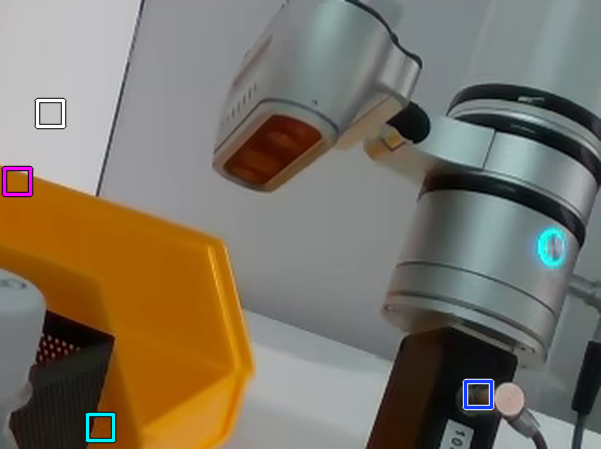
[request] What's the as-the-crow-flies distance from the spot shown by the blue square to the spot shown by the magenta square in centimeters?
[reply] 28.8 cm
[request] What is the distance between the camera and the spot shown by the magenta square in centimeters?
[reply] 58.1 cm
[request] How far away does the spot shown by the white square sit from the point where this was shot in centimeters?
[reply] 83.8 cm
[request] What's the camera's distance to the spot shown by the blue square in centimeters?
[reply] 40.2 cm
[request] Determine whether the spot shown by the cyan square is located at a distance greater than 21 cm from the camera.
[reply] Yes
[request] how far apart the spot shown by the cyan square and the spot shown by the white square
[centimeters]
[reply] 44.3 cm
